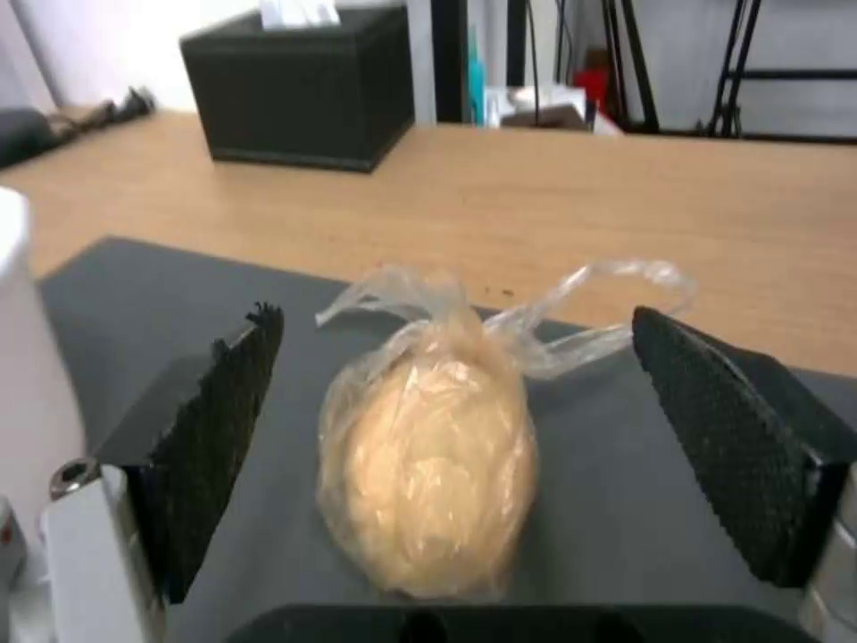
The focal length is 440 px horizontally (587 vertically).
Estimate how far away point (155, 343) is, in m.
0.269
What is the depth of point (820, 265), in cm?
25.9
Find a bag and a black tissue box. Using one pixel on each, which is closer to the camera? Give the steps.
Bag: at (427, 438), depth: about 14.3 cm
Black tissue box: at (320, 96), depth: about 39.7 cm
Compare the depths: 14.3 < 39.7
Closer: bag
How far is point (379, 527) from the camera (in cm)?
14.2
